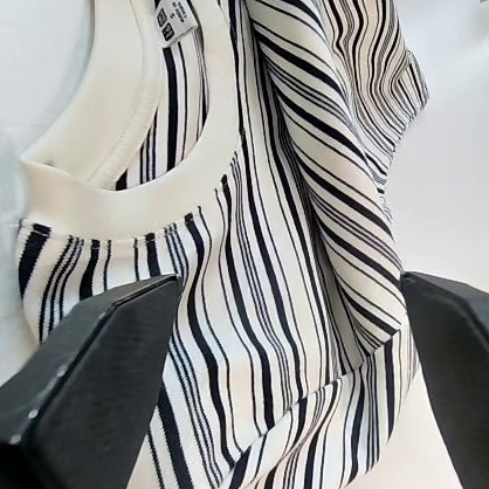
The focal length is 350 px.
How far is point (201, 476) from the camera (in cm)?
11.6
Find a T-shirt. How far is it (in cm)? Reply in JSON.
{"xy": [218, 160], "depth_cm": 15.3}
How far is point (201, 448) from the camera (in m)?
0.118
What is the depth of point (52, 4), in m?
0.119
